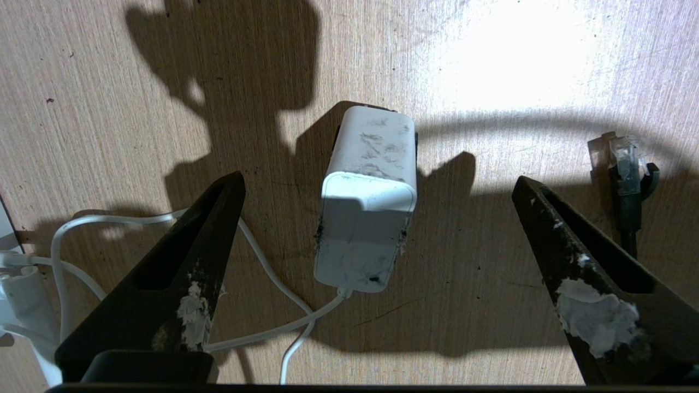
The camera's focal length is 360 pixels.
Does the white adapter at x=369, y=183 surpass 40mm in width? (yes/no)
No
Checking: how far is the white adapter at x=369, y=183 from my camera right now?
10.1cm
